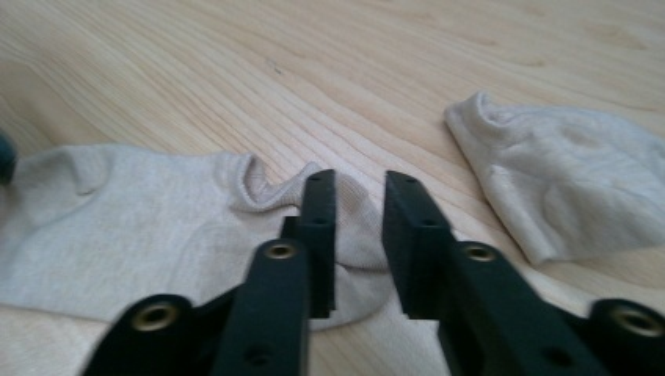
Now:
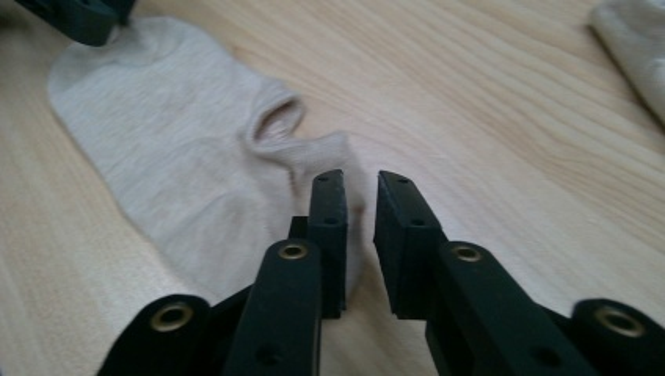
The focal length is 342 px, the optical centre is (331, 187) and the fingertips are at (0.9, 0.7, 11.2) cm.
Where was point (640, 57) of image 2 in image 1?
[481, 161]
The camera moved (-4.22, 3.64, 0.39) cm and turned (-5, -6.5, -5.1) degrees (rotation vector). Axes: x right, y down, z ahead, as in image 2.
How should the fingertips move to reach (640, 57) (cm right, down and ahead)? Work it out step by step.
Same point in image 1: (481, 161)
Lens distortion: small
Without the rotation = (481, 161) rotated by (5, 6.5, 5.1) degrees = (535, 144)
Disparity in x = 535 - 640 = -105 px
Pixels from centre = 535 - 331 = 204 px
Depth = (focal length · move right - pixels from centre · move ahead) / disparity = (342 · (-4.22) - 204 · 0.39) / (-105) = (-1443.24 - 79.56) / (-105) = -1522.8 / (-105) = 14.5 cm
Right of the camera = (x - centre x) · depth / focal length = (640 - 331) · 14.5 / 342 = 13.1 cm
Down from the camera = (y - centre y) · depth / focal length = (57 - 187) · 14.5 / 342 = -5.5 cm
From the fingertips = (right, down, depth) - fingertips = (13.1, -5.5, 14.5) - (0.9, 0.7, 11.2) = (12.2, -6.2, 3.3) cm
Between the fingers? no
